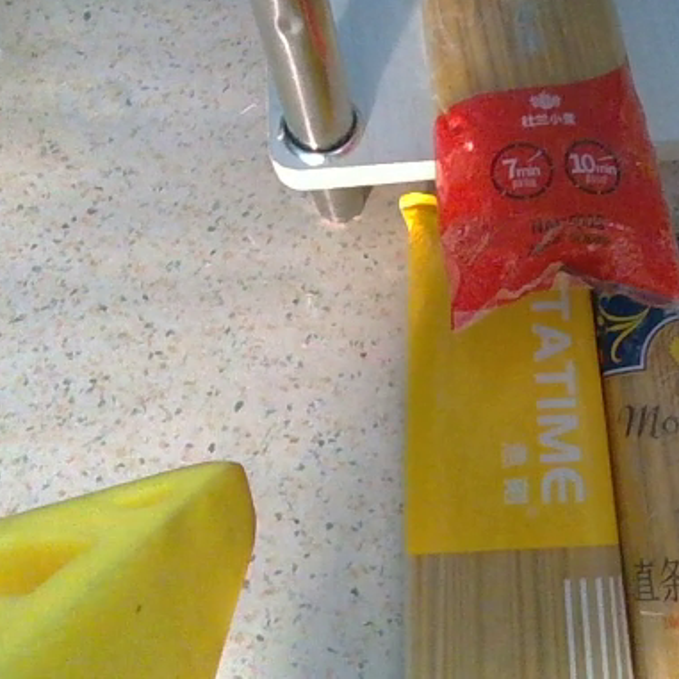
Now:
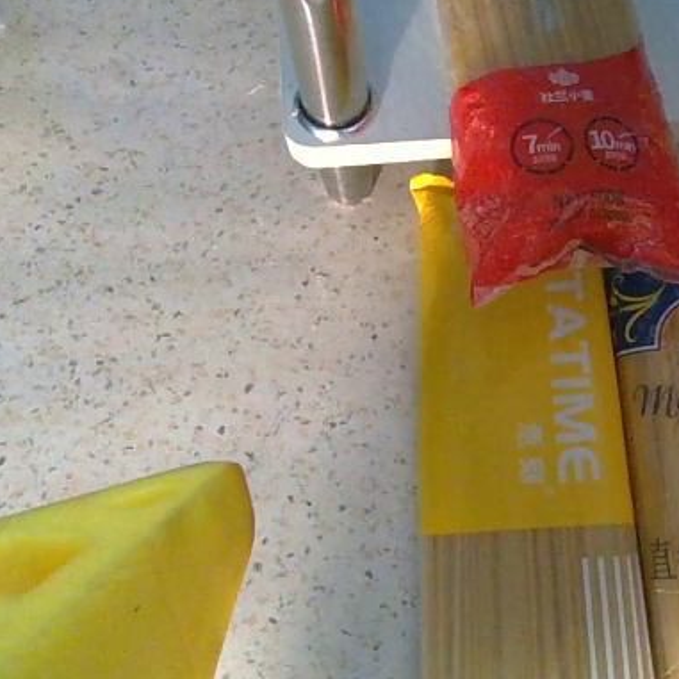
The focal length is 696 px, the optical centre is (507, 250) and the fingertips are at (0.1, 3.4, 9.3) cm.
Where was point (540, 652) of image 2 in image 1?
[522, 673]
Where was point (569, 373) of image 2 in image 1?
[554, 393]
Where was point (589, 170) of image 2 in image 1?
[568, 194]
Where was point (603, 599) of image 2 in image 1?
[585, 621]
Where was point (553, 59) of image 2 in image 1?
[535, 82]
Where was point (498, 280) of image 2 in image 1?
[478, 304]
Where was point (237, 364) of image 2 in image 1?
[228, 382]
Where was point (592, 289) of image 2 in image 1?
[579, 309]
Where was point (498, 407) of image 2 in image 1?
[482, 427]
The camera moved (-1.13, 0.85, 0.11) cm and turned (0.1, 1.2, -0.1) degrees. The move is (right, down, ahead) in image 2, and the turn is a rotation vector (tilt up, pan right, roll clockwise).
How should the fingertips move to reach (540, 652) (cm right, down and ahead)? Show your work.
In image 1: (522, 673)
Lens distortion: small
Corrected for the turn = (522, 673) rotated by (-0.1, -1.2, 0.1) degrees = (507, 675)
Shift in x = 507 − 540 = -33 px
Pixels from centre = 507 − 507 = 0 px
Depth = (focal length × move right − pixels from centre × move ahead) / shift = (696 × (-1.13) − 0 × 0.11) / (-33) = (-786.48 − 0) / (-33) = -786.48 / (-33) = 23.8 cm
Right of the camera ≈ 1.1 cm
Down from the camera ≈ 13.9 cm
Offset = (right, down, depth) − fingertips = (1.1, 13.9, 23.8) − (0.1, 3.4, 9.3) = (1.0, 10.5, 14.5) cm
If I closed now, would that point be between the fingertips? no
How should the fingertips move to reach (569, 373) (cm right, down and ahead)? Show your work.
In image 1: (554, 393)
Lens distortion: small
Corrected for the turn = (554, 393) rotated by (-0.1, -1.2, 0.1) degrees = (539, 394)
Shift in x = 539 − 569 = -30 px
Pixels from centre = 539 − 507 = 32 px
Depth = (focal length × move right − pixels from centre × move ahead) / shift = (696 × (-1.13) − 32 × 0.11) / (-30) = (-786.48 − 3.52) / (-30) = -790 / (-30) = 26.3 cm
Right of the camera = (x − centre x) × depth / focal length = (569 − 507) × 26.3 / 696 = 2.3 cm
Down from the camera = (y − centre y) × depth / focal length = (373 − 250) × 26.3 / 696 = 4.6 cm
Offset = (right, down, depth) − fingertips = (2.3, 4.6, 26.3) − (0.1, 3.4, 9.3) = (2.2, 1.2, 17.0) cm
If I closed now, would that point be between the fingertips? no
